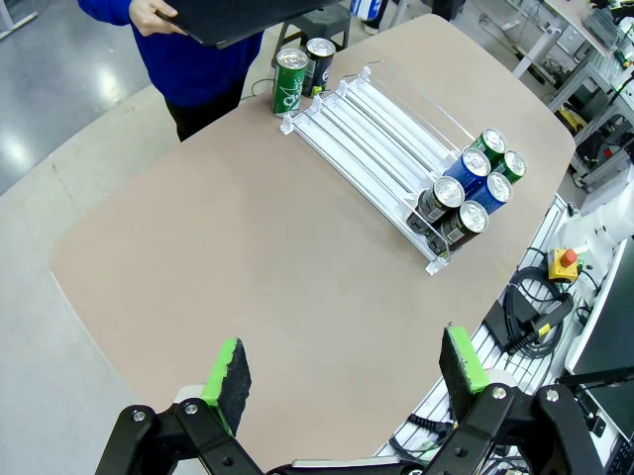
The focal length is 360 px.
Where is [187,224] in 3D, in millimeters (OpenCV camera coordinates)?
(-219, -48, 545)

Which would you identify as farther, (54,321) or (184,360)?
(54,321)

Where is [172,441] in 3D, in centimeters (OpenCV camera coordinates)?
(-4.8, 5.9, 9.5)

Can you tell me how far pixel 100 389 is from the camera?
1.167 metres

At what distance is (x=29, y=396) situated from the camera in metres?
1.058

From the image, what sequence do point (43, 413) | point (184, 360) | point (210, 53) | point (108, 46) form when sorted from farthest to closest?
point (108, 46) → point (43, 413) → point (210, 53) → point (184, 360)

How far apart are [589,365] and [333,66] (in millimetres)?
941

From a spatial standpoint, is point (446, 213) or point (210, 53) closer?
point (446, 213)

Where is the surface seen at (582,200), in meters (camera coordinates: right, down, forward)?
(1.807, -0.376, 2.018)

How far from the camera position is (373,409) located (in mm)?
513

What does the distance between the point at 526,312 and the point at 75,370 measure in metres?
1.595

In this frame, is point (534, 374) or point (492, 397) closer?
point (492, 397)

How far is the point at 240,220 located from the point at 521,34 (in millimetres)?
3469

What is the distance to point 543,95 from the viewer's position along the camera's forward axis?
231.0cm

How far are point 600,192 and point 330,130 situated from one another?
7.241ft

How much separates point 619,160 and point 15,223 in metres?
3.516

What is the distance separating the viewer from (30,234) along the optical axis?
1279 millimetres

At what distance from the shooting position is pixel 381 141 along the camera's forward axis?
663mm

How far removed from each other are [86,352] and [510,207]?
154.5 centimetres

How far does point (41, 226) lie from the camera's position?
1.305 m

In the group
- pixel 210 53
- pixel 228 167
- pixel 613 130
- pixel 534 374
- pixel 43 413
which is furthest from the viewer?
pixel 613 130

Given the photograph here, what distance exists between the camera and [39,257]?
4.134ft

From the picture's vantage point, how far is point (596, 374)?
1.776ft
